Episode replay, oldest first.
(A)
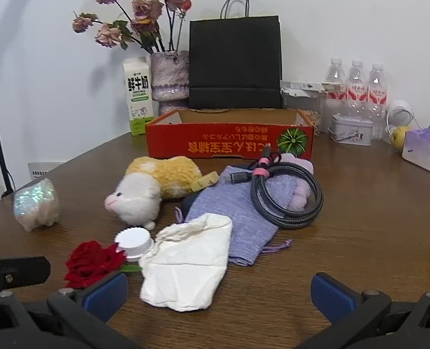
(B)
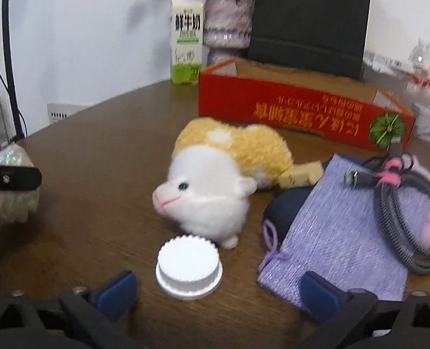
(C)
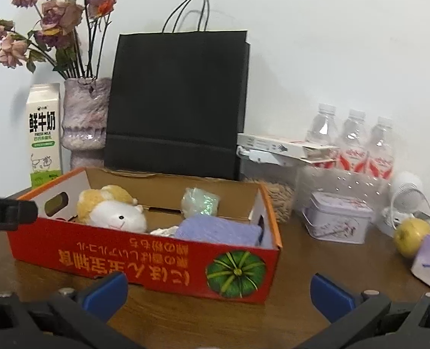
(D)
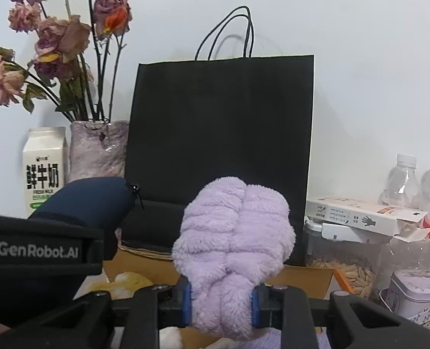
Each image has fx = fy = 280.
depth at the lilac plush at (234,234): 130 mm
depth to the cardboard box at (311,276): 315 mm
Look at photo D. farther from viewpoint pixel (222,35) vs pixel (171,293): pixel (222,35)
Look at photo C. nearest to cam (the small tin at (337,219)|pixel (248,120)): the small tin at (337,219)
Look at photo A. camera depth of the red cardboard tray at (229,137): 537 mm
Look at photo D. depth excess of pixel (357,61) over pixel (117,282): 111 mm
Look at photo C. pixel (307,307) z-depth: 273 mm
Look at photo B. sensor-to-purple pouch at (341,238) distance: 170 mm
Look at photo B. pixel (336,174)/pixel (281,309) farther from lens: pixel (336,174)
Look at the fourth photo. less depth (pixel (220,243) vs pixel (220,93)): pixel (220,243)
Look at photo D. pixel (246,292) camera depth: 105 mm
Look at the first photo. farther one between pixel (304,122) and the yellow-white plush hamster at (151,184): pixel (304,122)
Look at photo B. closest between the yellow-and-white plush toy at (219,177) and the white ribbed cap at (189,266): the white ribbed cap
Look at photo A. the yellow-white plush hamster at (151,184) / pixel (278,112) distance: 495 mm
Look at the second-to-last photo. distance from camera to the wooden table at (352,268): 359 mm
